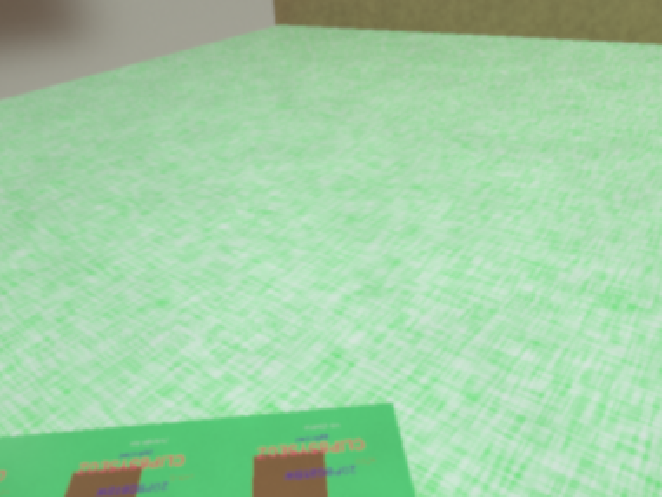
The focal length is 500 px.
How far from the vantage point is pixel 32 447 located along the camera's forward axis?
150mm

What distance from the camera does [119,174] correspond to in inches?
20.32

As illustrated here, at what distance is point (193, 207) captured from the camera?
0.44m

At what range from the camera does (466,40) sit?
3.171 feet

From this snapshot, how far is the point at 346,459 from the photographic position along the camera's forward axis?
143mm

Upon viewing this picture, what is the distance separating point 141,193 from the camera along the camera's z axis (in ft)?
1.55

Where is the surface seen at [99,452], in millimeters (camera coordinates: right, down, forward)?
(-74, 65, 148)

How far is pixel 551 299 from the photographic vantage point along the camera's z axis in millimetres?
304

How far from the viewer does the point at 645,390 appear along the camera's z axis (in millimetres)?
240

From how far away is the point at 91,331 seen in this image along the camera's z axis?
11.70 inches
